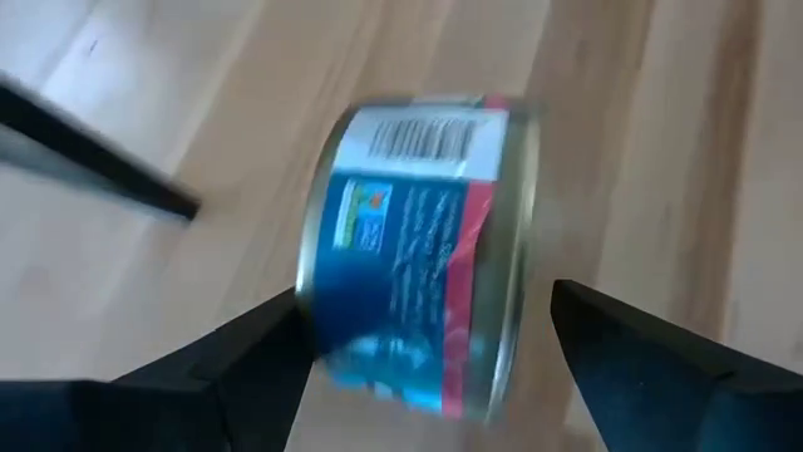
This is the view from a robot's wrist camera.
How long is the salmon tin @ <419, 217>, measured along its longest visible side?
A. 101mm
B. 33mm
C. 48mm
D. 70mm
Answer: D
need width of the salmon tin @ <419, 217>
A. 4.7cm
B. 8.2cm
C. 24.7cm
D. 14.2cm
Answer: A
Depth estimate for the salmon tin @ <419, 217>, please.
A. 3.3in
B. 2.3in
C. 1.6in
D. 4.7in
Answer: A
